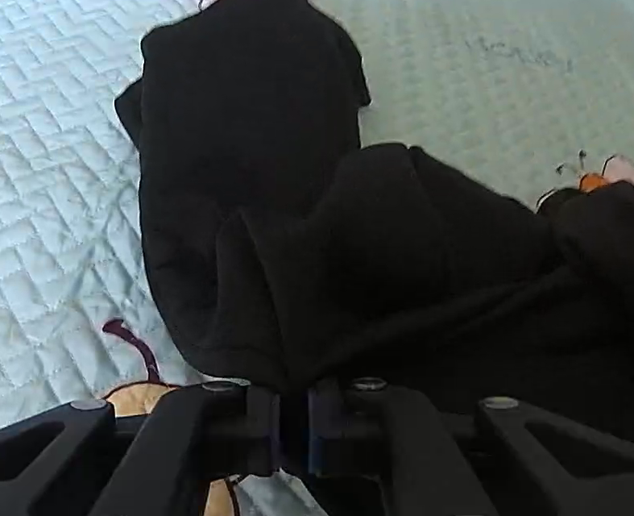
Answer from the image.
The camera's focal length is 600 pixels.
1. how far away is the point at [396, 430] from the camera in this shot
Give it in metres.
0.084 m
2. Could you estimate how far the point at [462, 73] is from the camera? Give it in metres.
0.485 m
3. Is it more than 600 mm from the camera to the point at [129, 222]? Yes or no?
no
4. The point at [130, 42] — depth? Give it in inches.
16.1 in
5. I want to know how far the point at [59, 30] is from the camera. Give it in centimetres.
40.5 cm
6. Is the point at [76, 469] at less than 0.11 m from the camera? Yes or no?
yes
